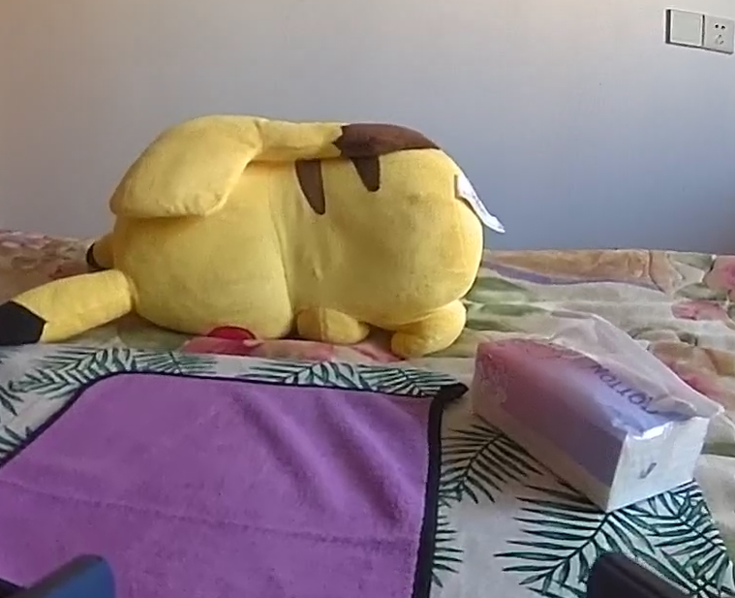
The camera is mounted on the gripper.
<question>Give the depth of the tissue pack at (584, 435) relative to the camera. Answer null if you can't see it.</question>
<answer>40.4 centimetres</answer>
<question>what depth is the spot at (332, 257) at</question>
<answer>66.7 centimetres</answer>
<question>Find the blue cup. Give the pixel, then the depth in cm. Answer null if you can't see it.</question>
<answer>null</answer>
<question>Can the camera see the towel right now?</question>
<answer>Yes</answer>
